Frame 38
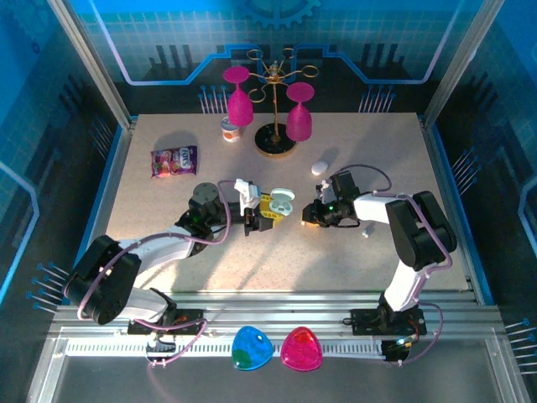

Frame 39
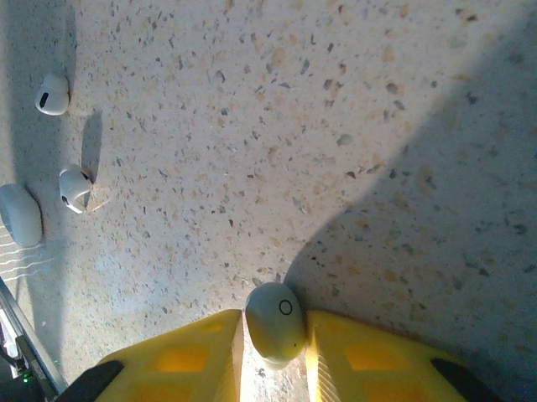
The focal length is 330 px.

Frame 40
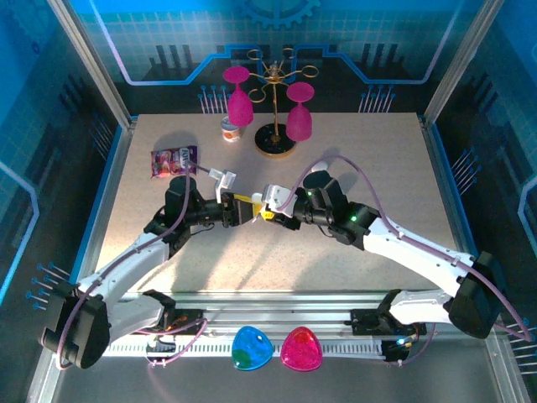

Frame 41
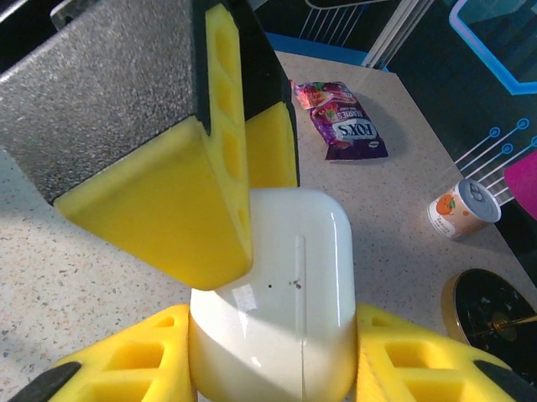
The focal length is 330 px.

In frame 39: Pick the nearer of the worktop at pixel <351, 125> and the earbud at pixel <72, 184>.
the worktop
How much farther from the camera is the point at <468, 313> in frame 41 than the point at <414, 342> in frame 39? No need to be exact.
0.33 metres
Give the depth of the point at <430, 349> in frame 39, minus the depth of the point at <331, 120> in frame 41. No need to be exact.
-0.43 metres
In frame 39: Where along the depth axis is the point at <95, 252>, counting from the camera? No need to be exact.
0.20 metres
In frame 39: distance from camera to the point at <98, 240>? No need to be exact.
0.20 metres
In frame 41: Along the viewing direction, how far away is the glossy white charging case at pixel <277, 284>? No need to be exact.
0.08 metres
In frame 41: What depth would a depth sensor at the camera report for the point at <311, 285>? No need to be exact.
0.08 metres
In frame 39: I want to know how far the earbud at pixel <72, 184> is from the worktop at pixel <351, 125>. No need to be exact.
0.16 metres
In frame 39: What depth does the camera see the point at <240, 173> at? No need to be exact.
0.10 metres
